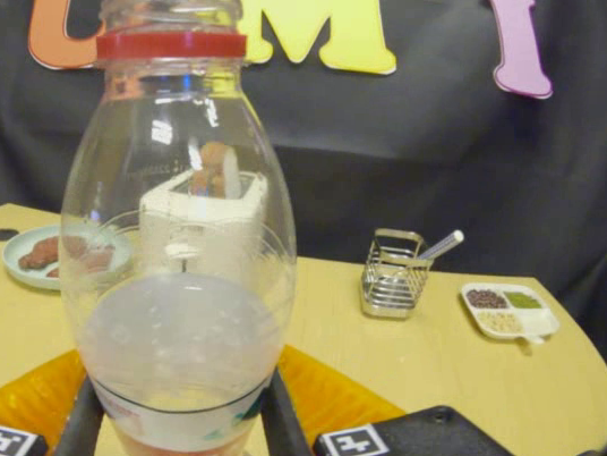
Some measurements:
* **light green plate (x, y):** [13, 256]
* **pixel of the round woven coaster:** Round woven coaster not found
* **pixel of the white toaster:** [201, 218]
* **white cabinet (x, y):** Not visible
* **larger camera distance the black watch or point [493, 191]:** Black watch not found
